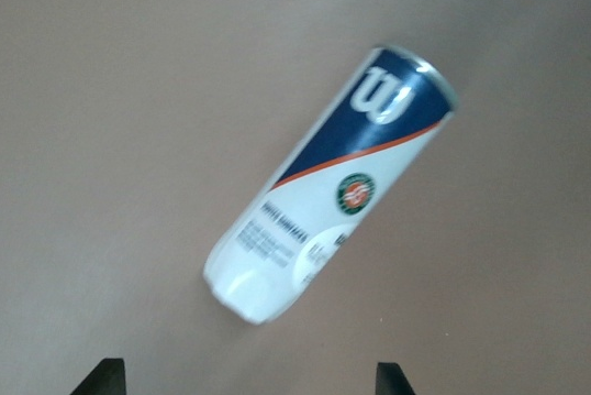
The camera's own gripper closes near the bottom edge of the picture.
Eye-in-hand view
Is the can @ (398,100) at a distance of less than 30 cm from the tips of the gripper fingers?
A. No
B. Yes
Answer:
B.
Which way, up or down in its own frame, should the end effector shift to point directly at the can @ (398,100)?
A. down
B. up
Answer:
B.
